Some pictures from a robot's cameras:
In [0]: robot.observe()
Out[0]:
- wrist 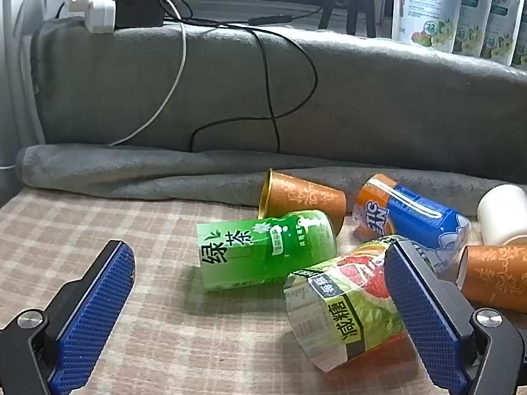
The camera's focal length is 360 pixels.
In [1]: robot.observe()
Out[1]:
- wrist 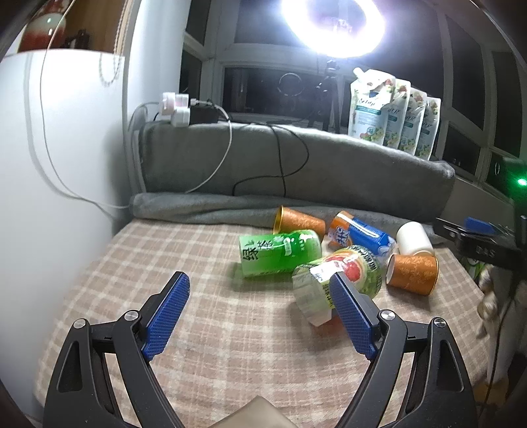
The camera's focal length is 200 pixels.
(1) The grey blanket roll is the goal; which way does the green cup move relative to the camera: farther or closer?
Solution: farther
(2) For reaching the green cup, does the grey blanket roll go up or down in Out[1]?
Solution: down
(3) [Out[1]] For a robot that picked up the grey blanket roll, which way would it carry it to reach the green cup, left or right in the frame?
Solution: left
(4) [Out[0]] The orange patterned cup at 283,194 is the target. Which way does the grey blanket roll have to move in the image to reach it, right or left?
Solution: right
